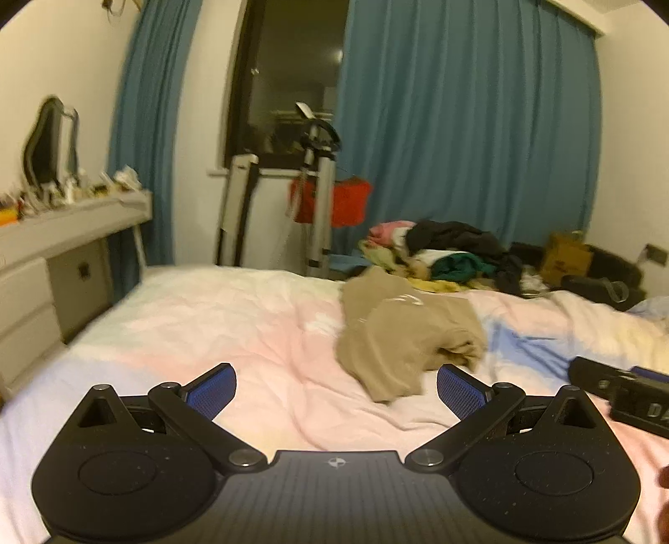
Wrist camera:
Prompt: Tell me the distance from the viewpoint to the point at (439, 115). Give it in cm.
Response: 140

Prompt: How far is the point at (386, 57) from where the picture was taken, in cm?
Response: 128

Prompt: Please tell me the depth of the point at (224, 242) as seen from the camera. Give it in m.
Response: 1.43

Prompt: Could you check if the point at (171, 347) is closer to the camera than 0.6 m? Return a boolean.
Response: True

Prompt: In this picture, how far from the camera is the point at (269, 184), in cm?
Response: 161

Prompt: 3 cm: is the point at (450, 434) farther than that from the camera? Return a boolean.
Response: True

